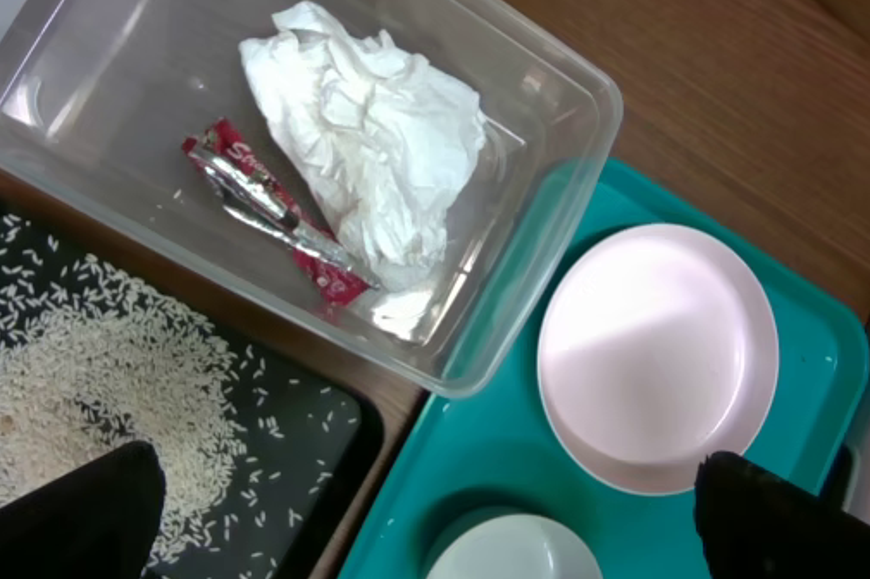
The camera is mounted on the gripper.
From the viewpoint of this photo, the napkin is 0.318m away.
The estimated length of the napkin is 0.154m.
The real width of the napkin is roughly 0.109m.
